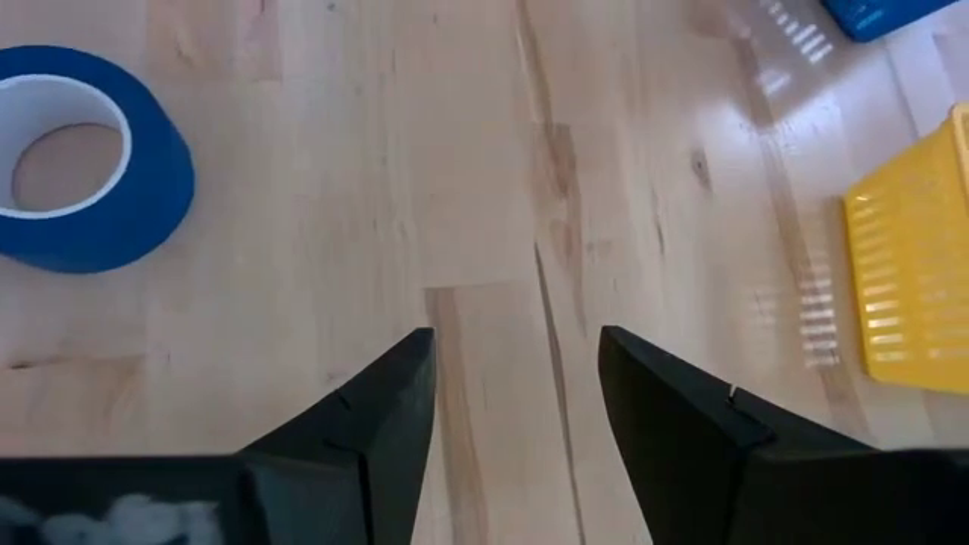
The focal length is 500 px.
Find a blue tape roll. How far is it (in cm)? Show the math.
Location: (65, 88)
Edge pixels: (96, 58), (96, 271)
Size in the image = 271 - 58 = 213 px
True size ≈ 6.1 cm
Depth = focal length · true size / size in the image = 500 · 6.1 / 213 = 14.3 cm
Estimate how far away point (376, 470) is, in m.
0.063
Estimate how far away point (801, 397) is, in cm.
20.4
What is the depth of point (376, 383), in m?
0.079
